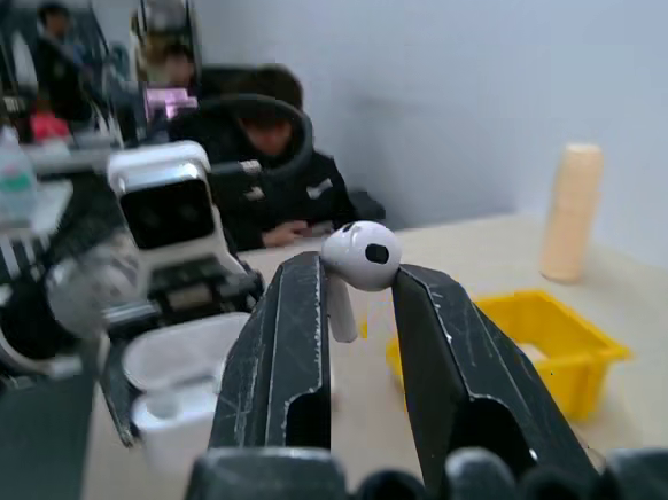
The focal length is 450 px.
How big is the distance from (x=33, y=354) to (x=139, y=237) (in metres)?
0.17

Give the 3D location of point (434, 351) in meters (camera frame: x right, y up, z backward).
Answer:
(0.015, -0.015, -0.070)

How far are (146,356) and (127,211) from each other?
0.07 meters

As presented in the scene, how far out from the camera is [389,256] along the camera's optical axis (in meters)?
0.10

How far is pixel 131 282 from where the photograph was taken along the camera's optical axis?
292 millimetres

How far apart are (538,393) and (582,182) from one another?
637 mm

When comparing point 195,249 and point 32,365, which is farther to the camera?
point 32,365

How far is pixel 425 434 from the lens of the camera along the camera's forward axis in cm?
7.2

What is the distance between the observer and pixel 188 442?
0.532ft

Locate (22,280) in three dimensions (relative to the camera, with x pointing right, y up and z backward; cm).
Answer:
(-21.5, -2.1, -30.6)

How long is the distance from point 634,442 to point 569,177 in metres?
0.36

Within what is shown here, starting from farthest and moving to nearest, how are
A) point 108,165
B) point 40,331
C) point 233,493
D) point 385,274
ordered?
point 40,331 > point 108,165 > point 385,274 > point 233,493

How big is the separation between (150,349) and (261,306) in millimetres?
118

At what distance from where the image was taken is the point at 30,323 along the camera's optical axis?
0.31m

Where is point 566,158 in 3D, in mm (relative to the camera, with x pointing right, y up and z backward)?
(317, 125, -620)

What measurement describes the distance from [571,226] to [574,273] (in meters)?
0.07

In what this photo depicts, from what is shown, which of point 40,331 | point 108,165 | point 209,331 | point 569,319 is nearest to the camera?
point 209,331

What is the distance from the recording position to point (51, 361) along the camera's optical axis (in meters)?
0.33

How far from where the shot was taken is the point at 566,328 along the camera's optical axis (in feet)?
1.46

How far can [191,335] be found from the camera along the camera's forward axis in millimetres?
178

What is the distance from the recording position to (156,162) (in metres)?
0.21

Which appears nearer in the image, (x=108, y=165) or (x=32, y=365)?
(x=108, y=165)

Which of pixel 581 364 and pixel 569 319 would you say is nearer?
pixel 581 364
